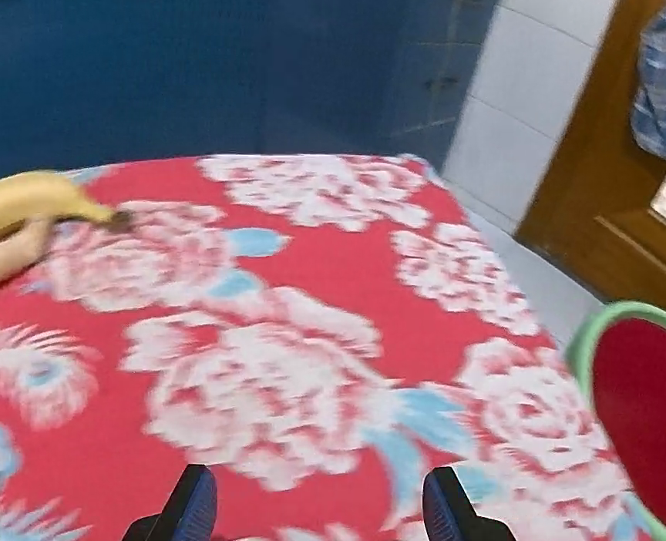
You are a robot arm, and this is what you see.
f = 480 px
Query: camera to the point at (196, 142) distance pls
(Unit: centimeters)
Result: Approximately 68.3cm.
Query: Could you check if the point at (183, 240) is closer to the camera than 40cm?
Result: Yes.
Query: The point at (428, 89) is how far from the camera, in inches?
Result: Approximately 43.3in.
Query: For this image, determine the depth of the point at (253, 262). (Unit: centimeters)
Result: Approximately 29.1cm.
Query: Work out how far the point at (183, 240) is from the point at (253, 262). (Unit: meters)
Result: Approximately 0.050m.
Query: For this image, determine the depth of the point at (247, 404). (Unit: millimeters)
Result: Approximately 215mm.
